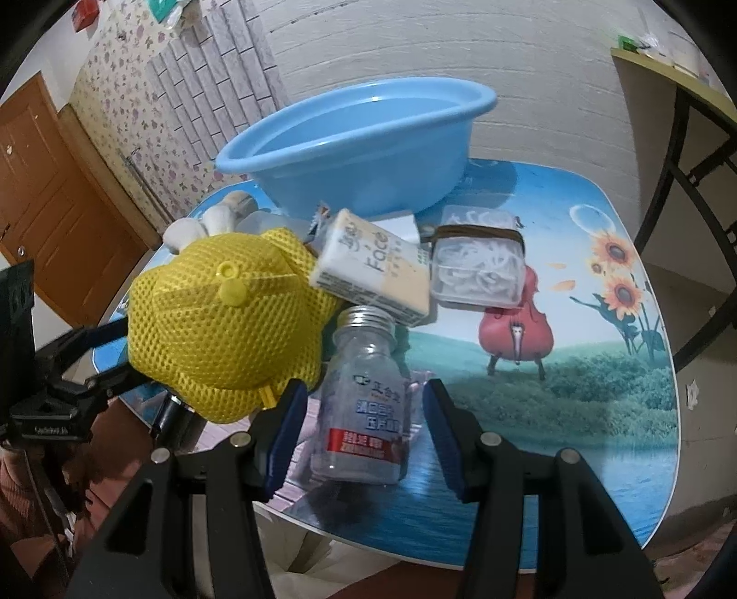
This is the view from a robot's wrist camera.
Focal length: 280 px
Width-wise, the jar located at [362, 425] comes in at 39 millimeters.
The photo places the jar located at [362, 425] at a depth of 107 millimeters.
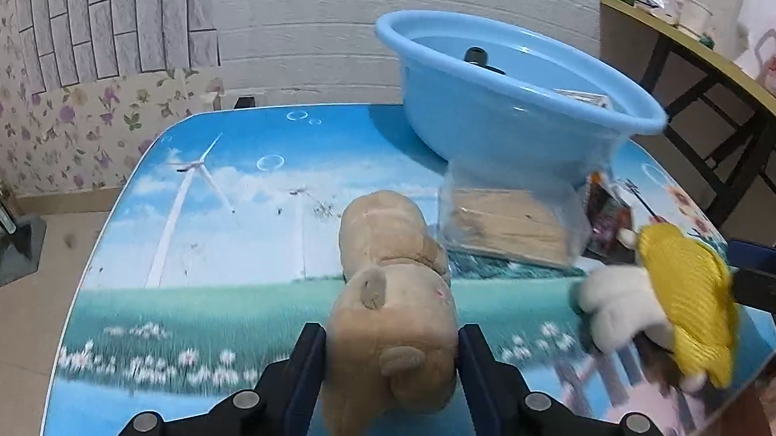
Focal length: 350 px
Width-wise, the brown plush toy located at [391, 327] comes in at 43 millimeters.
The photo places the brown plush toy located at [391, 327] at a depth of 108 millimeters.
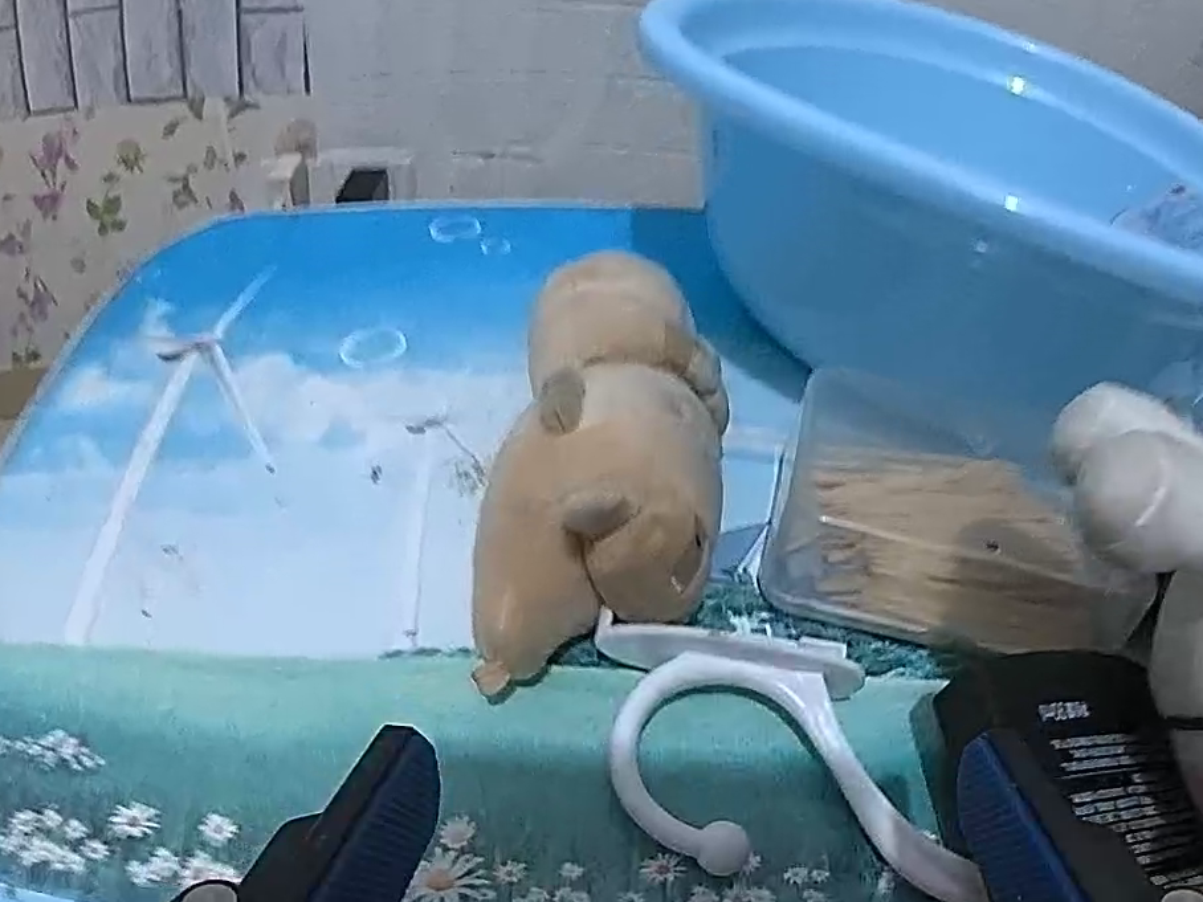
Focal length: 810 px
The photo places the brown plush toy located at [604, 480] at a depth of 149 millimeters.
